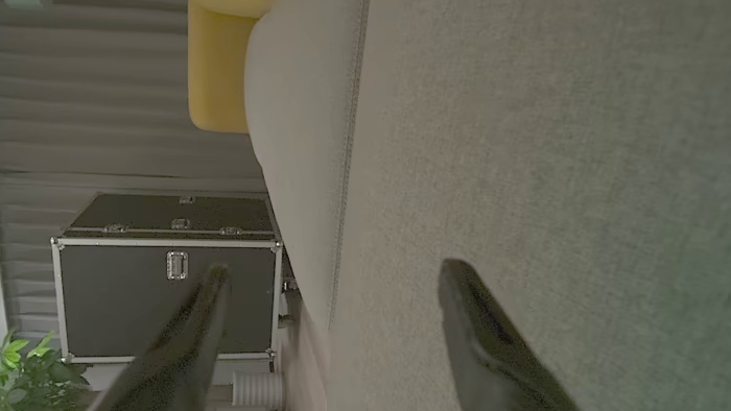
1. So how far away from us is the surface at <594, 284> in this picture?
roughly 0.14 m
2. Answer this for the image: the surface at <194, 93> closer to the camera than the surface at <4, 315>?
yep
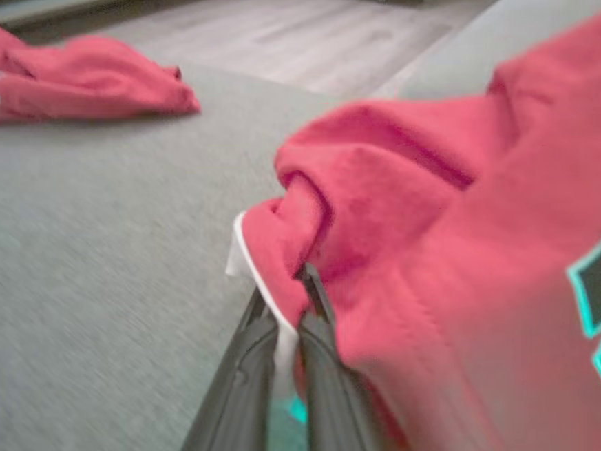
3. So how far away from us is the surface at <12, 390> in this picture?
roughly 0.12 m
4. Answer this for the image: the surface at <382, 57> closer to the camera than the surface at <379, 164>?
nope
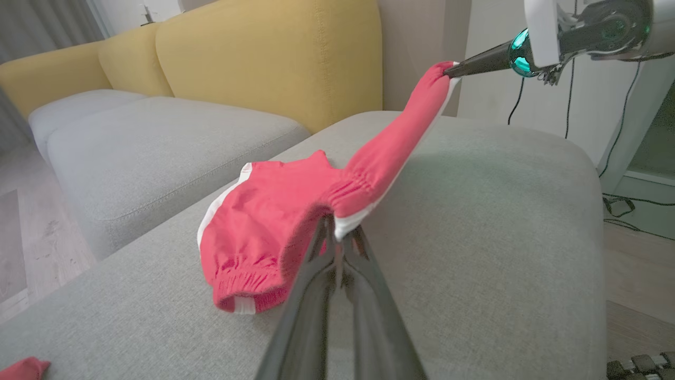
5. So how far away from us is the surface at <548, 39> in this picture?
roughly 0.22 m
6. Answer this for the image: the surface at <273, 30> closer to the camera than the surface at <162, 343>?
nope
